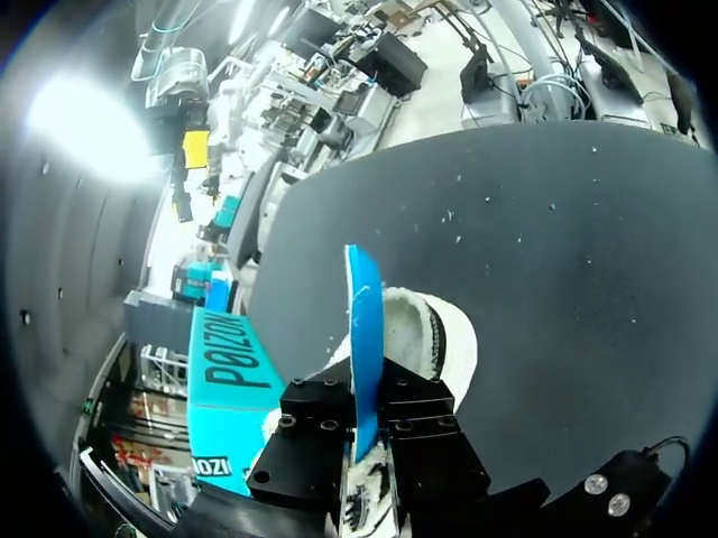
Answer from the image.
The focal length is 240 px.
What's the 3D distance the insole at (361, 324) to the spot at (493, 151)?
Around 18 centimeters, point to point.
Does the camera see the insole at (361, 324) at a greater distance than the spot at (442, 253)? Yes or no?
no
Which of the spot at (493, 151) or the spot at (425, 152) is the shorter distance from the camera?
Going with the spot at (493, 151).
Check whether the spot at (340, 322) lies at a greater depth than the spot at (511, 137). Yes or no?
yes
